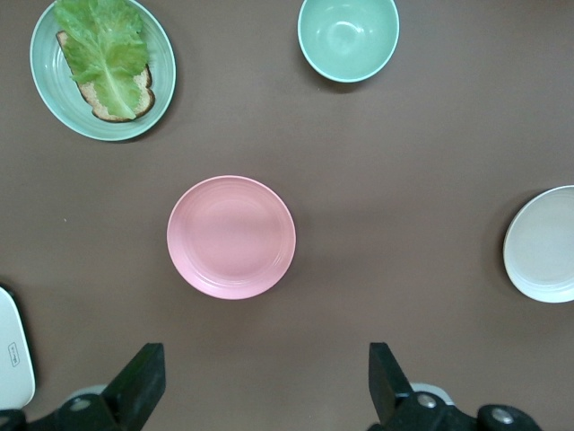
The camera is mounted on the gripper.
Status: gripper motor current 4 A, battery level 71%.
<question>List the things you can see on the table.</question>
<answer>Bread with lettuce, three plates, a bowl, and a white rounded object.</answer>
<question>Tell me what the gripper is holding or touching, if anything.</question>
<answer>The gripper isn't holding or touching anything.</answer>
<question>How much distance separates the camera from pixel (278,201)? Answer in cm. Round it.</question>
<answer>52 cm</answer>
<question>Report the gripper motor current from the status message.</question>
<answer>4 A</answer>
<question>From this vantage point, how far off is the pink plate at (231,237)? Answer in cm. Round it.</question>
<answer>56 cm</answer>
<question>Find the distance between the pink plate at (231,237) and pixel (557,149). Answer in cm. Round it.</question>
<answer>54 cm</answer>
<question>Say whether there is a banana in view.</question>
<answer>No, there is no banana in view.</answer>
